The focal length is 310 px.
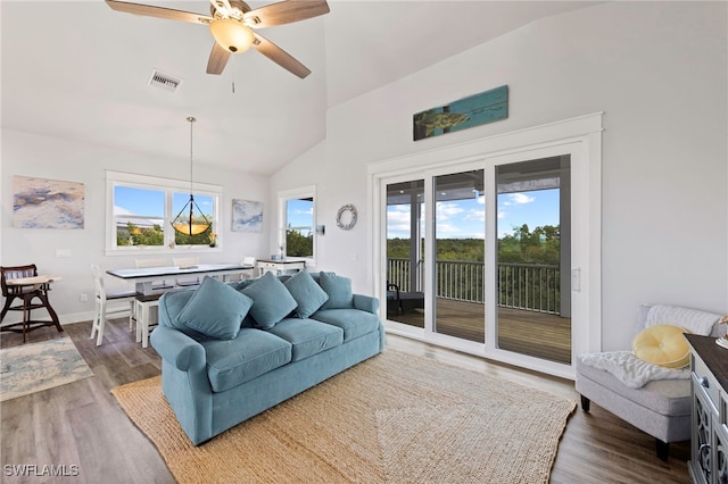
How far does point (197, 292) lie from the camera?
251 cm

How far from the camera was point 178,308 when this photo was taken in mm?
2447

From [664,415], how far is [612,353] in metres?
0.55

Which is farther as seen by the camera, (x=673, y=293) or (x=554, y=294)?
(x=554, y=294)

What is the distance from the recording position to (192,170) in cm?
602

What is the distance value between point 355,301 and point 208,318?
1683 mm

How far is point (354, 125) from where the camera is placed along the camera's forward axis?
15.3 feet

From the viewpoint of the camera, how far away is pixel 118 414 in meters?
2.30

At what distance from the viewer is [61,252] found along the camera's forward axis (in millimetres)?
4609

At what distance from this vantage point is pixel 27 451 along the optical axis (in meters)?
1.89

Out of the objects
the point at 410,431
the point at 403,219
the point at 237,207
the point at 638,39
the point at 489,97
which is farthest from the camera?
the point at 237,207

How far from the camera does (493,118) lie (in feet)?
10.9

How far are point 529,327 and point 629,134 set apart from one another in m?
2.06

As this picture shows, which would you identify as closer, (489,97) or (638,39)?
(638,39)

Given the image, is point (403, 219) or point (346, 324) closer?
point (346, 324)

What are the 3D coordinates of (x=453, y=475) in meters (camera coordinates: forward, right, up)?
(1.73, 0.50, -1.32)

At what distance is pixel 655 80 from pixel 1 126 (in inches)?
295

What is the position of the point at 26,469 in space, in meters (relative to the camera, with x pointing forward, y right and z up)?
(1.75, -1.92, -1.30)

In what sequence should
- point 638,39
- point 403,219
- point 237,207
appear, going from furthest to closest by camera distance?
point 237,207 → point 403,219 → point 638,39

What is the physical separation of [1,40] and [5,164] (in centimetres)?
204

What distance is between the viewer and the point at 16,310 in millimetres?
4148

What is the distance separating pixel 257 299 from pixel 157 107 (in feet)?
11.1

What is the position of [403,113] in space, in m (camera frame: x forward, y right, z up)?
(4.11, 0.53, 1.73)
